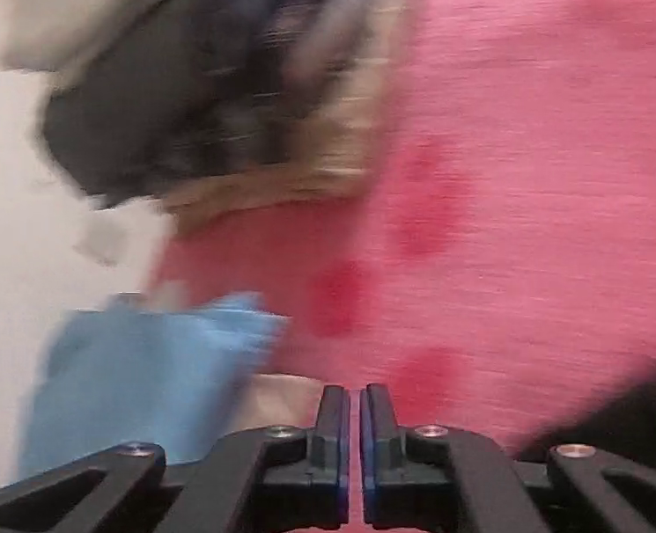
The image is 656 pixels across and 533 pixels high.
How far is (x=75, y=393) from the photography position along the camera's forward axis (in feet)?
1.17

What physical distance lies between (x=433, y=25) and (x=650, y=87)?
0.17 meters

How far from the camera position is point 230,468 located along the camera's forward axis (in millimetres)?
89

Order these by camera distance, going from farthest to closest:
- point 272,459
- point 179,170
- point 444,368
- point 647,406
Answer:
point 179,170 → point 444,368 → point 647,406 → point 272,459

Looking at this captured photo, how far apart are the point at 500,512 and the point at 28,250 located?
1222 millimetres

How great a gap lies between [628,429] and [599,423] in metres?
0.01

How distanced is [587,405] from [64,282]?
1.15 metres

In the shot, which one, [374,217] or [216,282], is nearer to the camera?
[374,217]

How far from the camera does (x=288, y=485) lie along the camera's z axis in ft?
0.30

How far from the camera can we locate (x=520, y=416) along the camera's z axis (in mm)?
221

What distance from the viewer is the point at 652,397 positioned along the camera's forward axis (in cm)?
18.8

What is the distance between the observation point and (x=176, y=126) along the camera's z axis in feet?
1.24

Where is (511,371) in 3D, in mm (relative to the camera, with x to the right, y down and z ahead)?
(67, 39, 233)

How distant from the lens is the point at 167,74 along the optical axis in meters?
0.35

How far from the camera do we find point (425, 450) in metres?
0.10

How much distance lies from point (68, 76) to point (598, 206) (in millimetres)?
341

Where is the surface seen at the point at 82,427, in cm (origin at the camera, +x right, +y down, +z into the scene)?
(-13.2, 8.7, 33.0)

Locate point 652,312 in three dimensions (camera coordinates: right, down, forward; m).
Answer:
(0.107, 0.016, 0.200)

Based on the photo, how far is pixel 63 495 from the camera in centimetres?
7.9

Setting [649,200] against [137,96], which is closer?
[649,200]

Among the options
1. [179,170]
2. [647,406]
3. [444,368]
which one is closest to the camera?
[647,406]

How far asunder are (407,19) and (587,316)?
0.827 ft

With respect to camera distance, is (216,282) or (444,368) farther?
(216,282)
